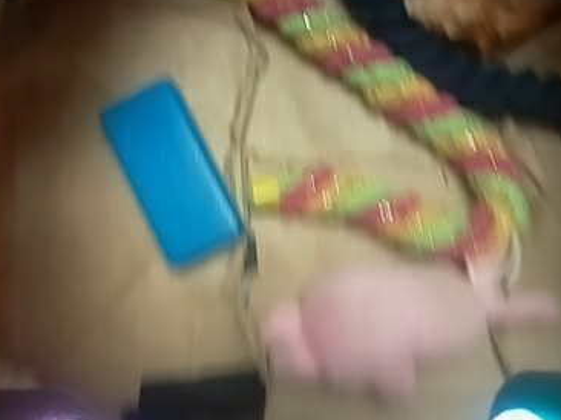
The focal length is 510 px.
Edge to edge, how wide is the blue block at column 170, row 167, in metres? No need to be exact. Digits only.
0.03
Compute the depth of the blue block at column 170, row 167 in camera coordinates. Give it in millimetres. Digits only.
181
